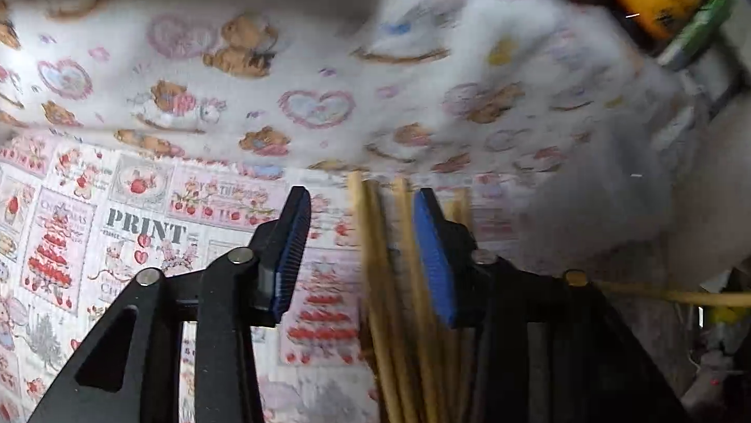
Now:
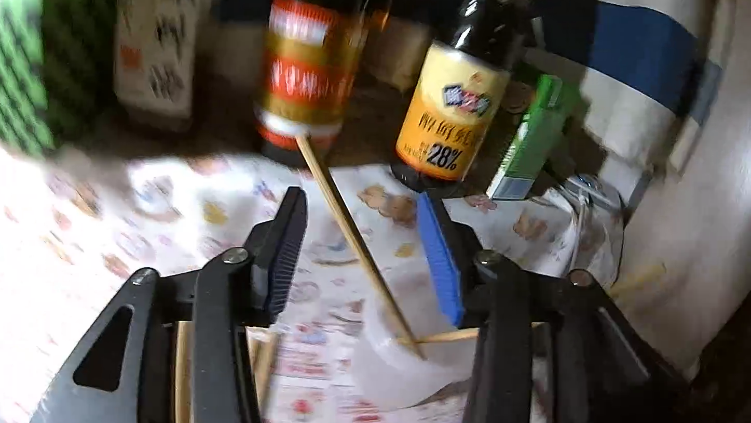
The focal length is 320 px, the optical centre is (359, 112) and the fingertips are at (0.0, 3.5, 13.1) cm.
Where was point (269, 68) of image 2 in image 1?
out of view
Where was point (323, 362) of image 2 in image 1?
[507, 218]
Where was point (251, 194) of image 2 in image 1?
[551, 32]
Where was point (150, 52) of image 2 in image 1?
out of view
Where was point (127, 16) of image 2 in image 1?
out of view
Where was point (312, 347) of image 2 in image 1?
[495, 201]
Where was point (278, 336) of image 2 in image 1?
[464, 190]
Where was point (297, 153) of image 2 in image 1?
out of view
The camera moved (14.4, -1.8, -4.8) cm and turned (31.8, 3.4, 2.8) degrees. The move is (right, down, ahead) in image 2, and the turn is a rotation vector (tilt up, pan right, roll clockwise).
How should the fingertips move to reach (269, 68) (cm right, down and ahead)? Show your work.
Same point in image 1: out of view, so can't triangulate
Depth ≈ 18.8 cm
Right of the camera ≈ -5.4 cm
Down from the camera ≈ -2.7 cm
Offset = (right, down, depth) - fingertips = (-5.4, -2.7, 18.8) - (0.0, 3.5, 13.1) = (-5.4, -6.2, 5.7) cm
Between the fingers? no
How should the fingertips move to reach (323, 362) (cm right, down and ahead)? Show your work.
Same point in image 1: (507, 218)
Lens distortion: too large to triangulate
Depth ≈ 20.5 cm
Right of the camera ≈ -3.0 cm
Down from the camera ≈ 20.8 cm
Offset = (right, down, depth) - fingertips = (-3.0, 20.8, 20.5) - (0.0, 3.5, 13.1) = (-3.0, 17.3, 7.4) cm
Between the fingers? no
